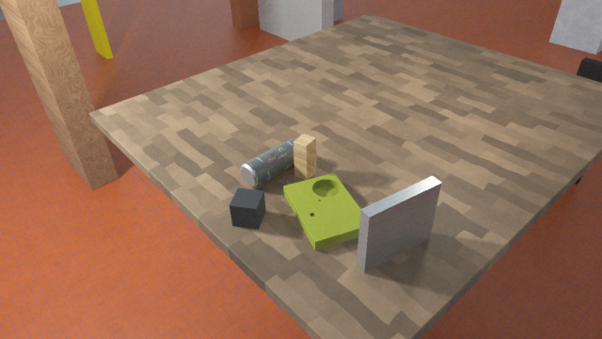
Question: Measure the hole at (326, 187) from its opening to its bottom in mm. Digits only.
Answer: 17

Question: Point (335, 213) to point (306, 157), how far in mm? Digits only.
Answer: 138

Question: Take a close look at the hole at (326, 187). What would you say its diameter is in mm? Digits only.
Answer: 54

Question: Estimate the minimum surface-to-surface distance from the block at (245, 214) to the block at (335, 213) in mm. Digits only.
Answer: 48

